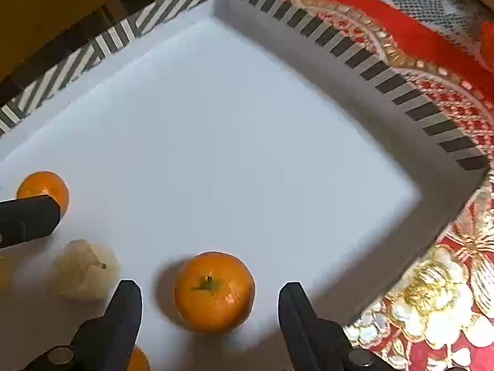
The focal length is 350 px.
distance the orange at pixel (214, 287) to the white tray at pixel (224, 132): 3.8 inches
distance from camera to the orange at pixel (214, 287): 5.2 inches
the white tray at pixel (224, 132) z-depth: 7.7 inches
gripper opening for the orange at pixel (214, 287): 1.3 inches
